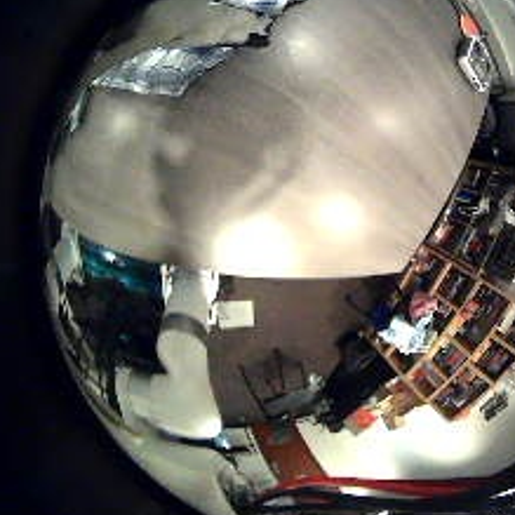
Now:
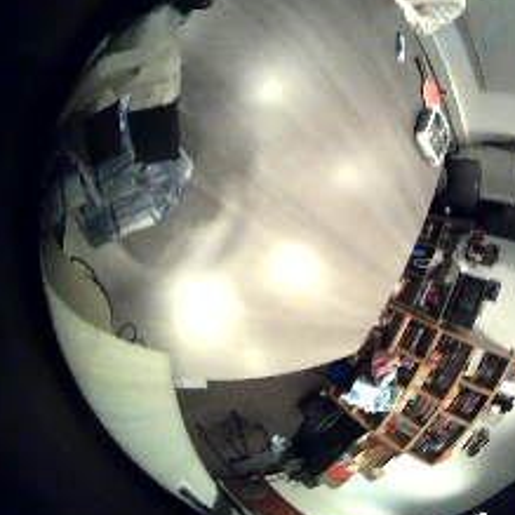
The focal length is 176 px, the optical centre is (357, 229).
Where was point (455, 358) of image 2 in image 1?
[490, 311]
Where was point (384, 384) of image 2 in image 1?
[420, 326]
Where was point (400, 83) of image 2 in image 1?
[437, 17]
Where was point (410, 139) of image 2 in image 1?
[452, 63]
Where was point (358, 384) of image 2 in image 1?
[396, 322]
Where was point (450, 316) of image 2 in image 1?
[491, 267]
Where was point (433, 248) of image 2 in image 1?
[479, 195]
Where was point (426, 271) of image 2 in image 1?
[471, 219]
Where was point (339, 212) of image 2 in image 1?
[390, 117]
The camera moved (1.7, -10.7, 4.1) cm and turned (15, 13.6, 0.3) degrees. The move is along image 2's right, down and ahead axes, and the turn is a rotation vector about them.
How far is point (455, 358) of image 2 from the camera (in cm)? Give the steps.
In image 1: (490, 311)
Lens distortion: too large to triangulate
Depth by eye ≈ 141.8 cm
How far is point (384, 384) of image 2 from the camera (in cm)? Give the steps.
In image 1: (420, 326)
Lens distortion: too large to triangulate
Depth by eye ≈ 104.5 cm
